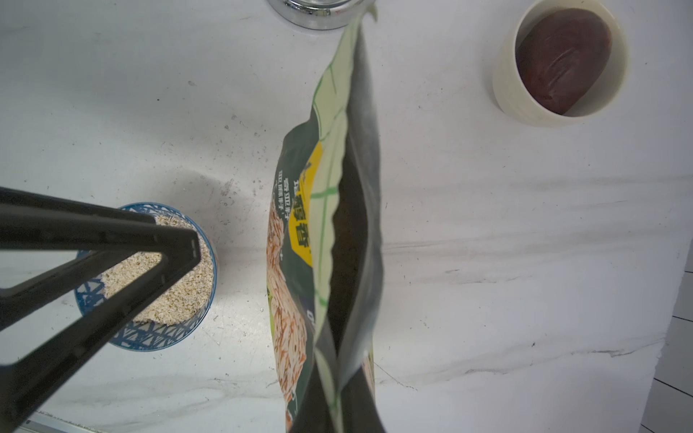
State whether the bowl at (150,336) appears left or right of the gripper. Left.
What is the remaining forward travel for the fingers to reach the bowl at (150,336)? Approx. 8.6 centimeters.
How long is a straight line from the fingertips to the bag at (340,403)? Approx. 3.3 centimeters.
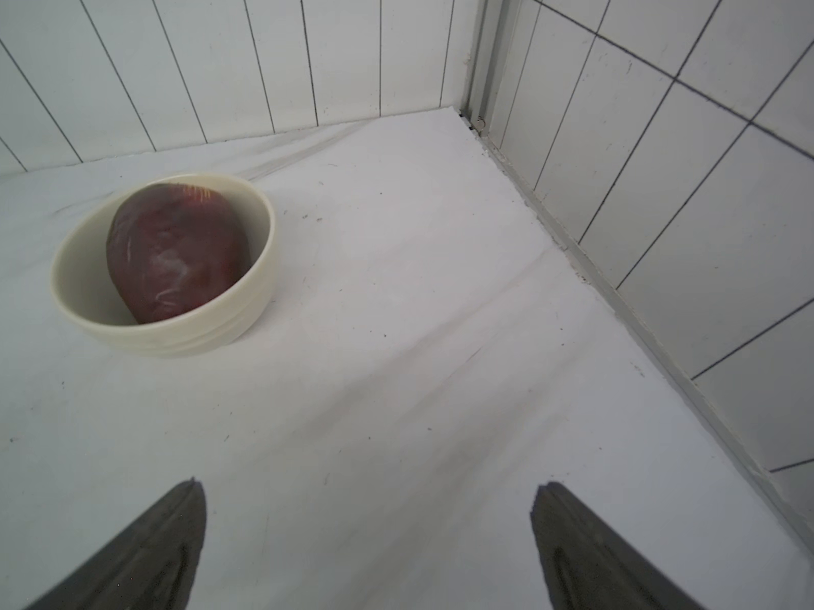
State whether the white bowl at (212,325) appears left or right of the gripper. Left.
What is the remaining forward travel for the fingers to reach the white bowl? Approx. 8.1 centimeters.
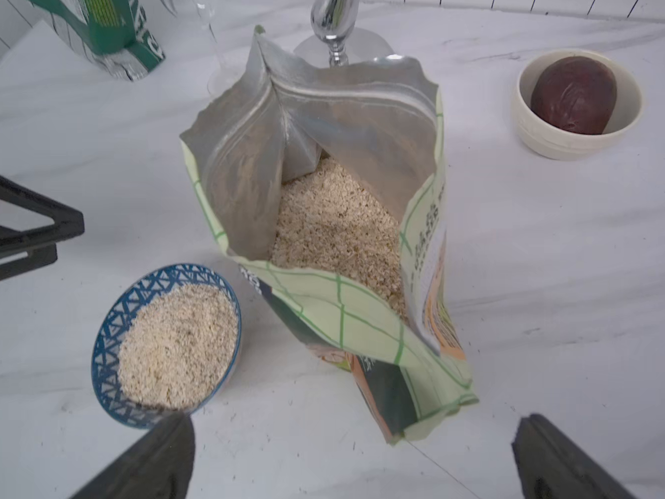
State whether the bowl at (559,144) appears left or right of the gripper. Right.
What is the remaining forward travel for the fingers to reach the bowl at (559,144)? Approx. 26.5 centimeters.
